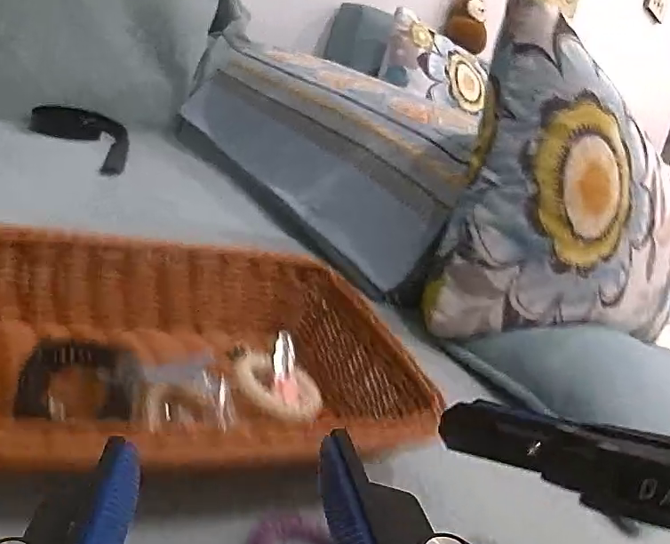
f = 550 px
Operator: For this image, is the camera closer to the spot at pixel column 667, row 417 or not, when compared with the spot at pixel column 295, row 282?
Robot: no
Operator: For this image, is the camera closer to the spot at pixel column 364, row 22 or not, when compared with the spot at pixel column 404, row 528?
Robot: no
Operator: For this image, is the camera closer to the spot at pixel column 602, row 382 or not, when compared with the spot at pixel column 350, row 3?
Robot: yes
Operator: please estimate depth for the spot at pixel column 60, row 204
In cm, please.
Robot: 54.7 centimetres
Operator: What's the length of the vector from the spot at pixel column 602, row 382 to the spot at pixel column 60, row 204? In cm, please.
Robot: 60.1 centimetres
